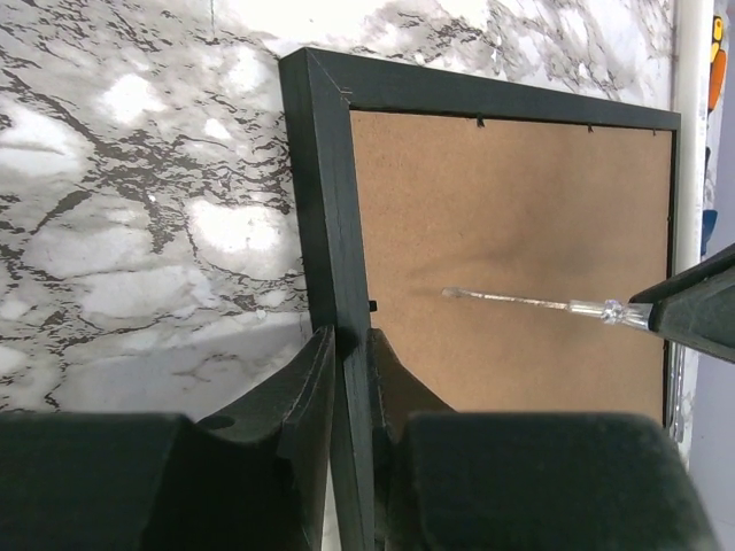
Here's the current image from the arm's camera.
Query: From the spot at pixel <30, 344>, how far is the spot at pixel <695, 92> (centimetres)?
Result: roughly 54.7cm
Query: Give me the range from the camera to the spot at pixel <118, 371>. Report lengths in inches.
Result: The spot at pixel <118, 371> sits about 4.6in away.
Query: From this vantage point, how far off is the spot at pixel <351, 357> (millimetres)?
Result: Its depth is about 154mm.
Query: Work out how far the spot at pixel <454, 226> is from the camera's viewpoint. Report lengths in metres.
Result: The spot at pixel <454, 226> sits about 0.194m away.
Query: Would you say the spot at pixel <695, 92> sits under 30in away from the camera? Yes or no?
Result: yes
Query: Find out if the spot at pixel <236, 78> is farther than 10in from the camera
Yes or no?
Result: no
